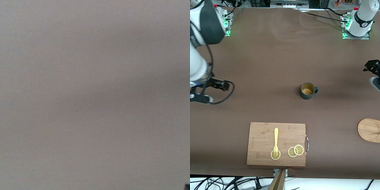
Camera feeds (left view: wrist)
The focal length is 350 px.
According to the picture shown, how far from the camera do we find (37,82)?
500 mm

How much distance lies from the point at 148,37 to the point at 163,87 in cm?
7.9

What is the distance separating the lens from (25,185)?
545 mm

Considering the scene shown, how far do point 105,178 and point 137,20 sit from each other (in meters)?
0.25

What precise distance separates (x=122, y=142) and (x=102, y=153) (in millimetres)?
34

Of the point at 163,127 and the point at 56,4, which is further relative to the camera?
the point at 163,127

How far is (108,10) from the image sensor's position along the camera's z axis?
1.577 ft

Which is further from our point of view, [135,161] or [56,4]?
[135,161]

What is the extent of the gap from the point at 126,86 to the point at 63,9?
14.3cm

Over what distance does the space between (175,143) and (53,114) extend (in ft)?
0.64

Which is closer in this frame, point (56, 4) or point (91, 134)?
point (56, 4)

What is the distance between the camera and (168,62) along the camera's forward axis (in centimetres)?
51.2

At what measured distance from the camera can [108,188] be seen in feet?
1.84

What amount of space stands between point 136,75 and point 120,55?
39 millimetres

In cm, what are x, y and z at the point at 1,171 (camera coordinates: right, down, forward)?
(-13.7, 11.1, 53.4)

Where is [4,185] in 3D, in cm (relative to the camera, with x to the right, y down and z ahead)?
(-13.5, 13.4, 54.2)

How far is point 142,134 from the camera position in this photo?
541 mm

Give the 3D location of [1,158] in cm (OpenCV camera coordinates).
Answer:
(-13.6, 9.2, 52.8)

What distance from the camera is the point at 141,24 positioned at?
491 mm

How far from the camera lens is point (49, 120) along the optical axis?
0.52 meters

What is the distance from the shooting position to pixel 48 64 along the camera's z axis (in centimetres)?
49.5
